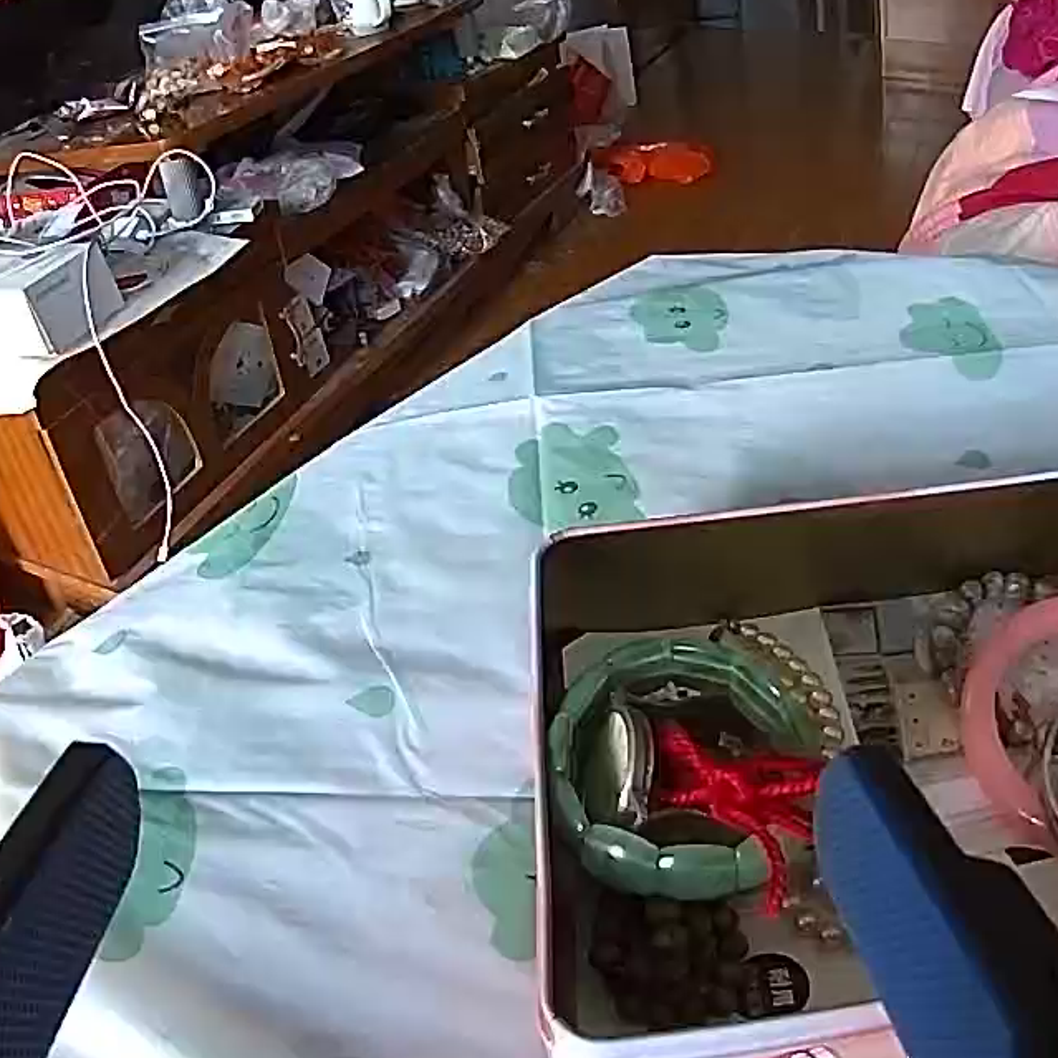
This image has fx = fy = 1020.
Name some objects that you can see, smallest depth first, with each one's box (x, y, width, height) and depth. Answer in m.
1. green jade bangle: [548, 636, 282, 265], 0.198 m
2. clear plastic bag: [217, 147, 146, 67], 1.352 m
3. clear plastic bag: [421, 174, 86, 93], 1.763 m

